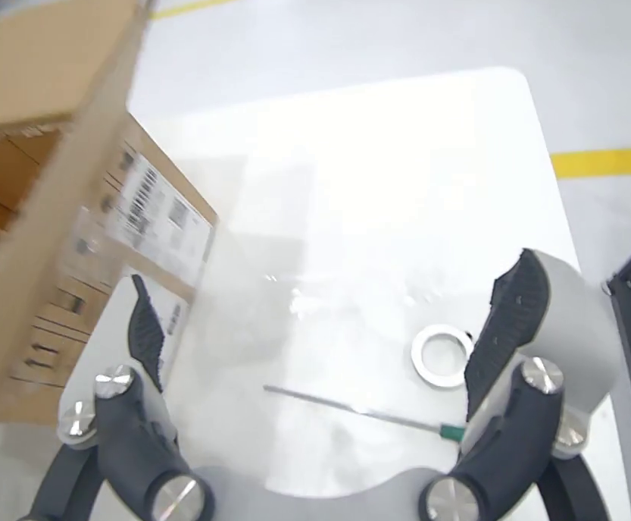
Depth of point column 610, row 486 from the viewer, in millimetres? Answer in a sentence. -> I'd estimate 227 millimeters.
Which lies at a shorter distance from the camera: point column 620, row 86 or the thin rod seen at column 357, row 411? Answer in a sentence. -> The thin rod seen at column 357, row 411 sits closer.
If you measured straight from the thin rod seen at column 357, row 411 to point column 15, row 365 with a ruler, what would you get, in millimetres? Tell me briefly. -> Just about 234 millimeters.
camera to point column 238, row 450 distance pls
I need it in millimetres. Tell me briefly. -> Approximately 310 millimeters.
What distance separates point column 186, row 23 from the camera, in millimetres? Tell me briefly. -> Roughly 2021 millimeters from the viewpoint.
